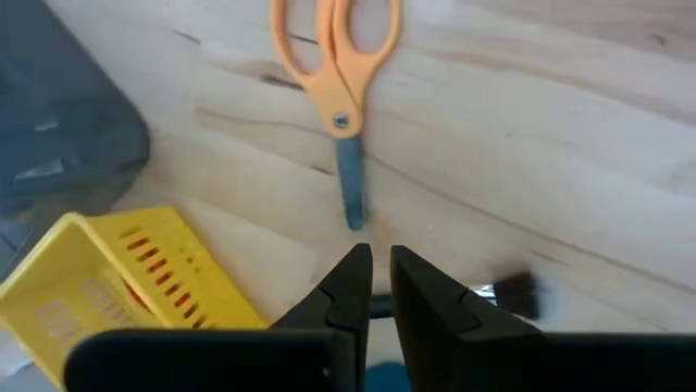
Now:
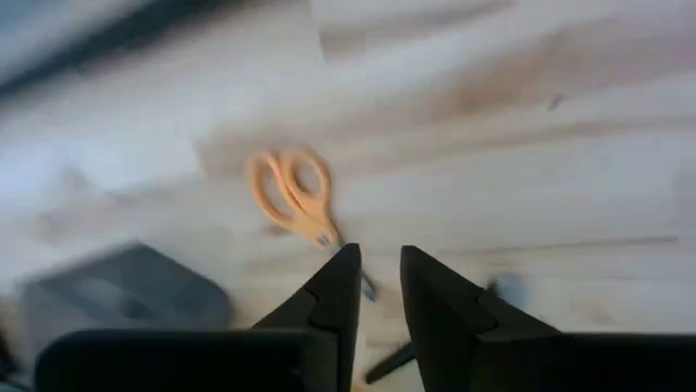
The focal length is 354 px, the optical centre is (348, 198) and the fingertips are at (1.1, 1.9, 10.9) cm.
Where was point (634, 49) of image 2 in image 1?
out of view
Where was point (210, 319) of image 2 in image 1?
[118, 165]
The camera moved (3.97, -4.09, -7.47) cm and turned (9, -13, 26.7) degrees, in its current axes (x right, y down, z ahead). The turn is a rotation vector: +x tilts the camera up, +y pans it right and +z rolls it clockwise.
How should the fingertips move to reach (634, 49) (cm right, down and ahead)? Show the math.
In image 1: out of view, so can't triangulate
Depth by eye ≈ 15.6 cm
Right of the camera ≈ 12.8 cm
Down from the camera ≈ -6.6 cm
From the fingertips = (right, down, depth) − fingertips = (12.8, -6.6, 15.6) − (1.1, 1.9, 10.9) = (11.7, -8.5, 4.7) cm
Is that point where the fingertips would close? no
